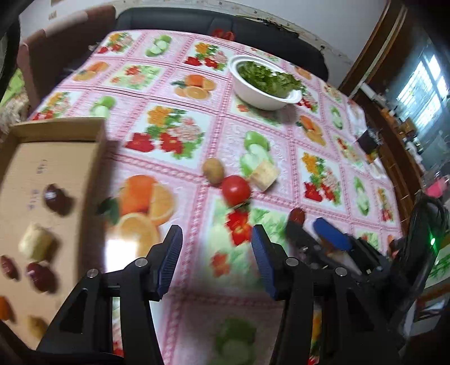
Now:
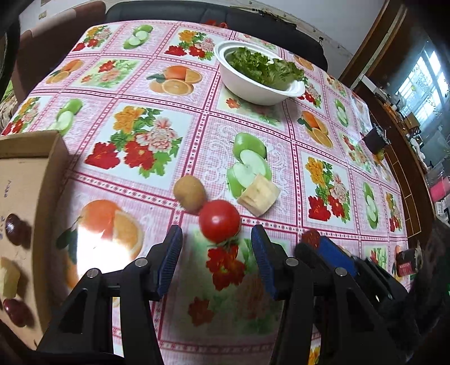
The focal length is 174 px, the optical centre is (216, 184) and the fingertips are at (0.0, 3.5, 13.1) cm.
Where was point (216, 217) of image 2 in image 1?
[234, 186]
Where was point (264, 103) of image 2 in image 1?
[268, 108]
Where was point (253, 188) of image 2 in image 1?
[260, 168]
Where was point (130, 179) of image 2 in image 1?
[165, 160]
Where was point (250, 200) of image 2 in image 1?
[258, 177]
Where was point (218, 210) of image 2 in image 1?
[235, 182]
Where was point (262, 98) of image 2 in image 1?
[267, 104]
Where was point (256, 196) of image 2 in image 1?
[262, 174]
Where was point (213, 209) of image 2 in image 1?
[231, 181]
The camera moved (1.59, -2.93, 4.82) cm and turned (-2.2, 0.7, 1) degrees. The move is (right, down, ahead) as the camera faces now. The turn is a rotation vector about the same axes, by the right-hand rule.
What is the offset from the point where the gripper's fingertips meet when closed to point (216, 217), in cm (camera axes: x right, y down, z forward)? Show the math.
In image 1: (234, 186)
Lens distortion: small
Corrected for the turn = (234, 186) rotated by (2.2, -0.7, -1) degrees = (232, 179)
Disparity in y = 179 - 217 = -38 px
Pixels from centre = 179 - 184 = -5 px
Depth = (focal length × move down - pixels from centre × move ahead) / disparity = (174 × (-2.93) - (-5) × 4.82) / (-38) = (-509.82 - (-24.1)) / (-38) = -485.72 / (-38) = 12.8 cm
Right of the camera = (x - centre x) × depth / focal length = (216 - 216) × 12.8 / 174 = 0.0 cm
Down from the camera = (y - centre y) × depth / focal length = (217 - 184) × 12.8 / 174 = 2.4 cm
From the fingertips = (right, down, depth) - fingertips = (0.0, 2.4, 12.8) - (0.0, 3.5, 13.1) = (0.0, -1.1, -0.3) cm
If I closed now, would that point be between the fingertips? maybe
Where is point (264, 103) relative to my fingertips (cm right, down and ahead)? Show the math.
In image 1: (268, 108)
Lens distortion: too large to triangulate
Estimated depth ≈ 22.1 cm
Right of the camera ≈ 6.8 cm
Down from the camera ≈ -11.5 cm
From the fingertips = (right, down, depth) - fingertips = (6.8, -11.5, 22.1) - (0.0, 3.5, 13.1) = (6.8, -15.0, 9.0) cm
If I closed now, would that point be between the fingertips? no
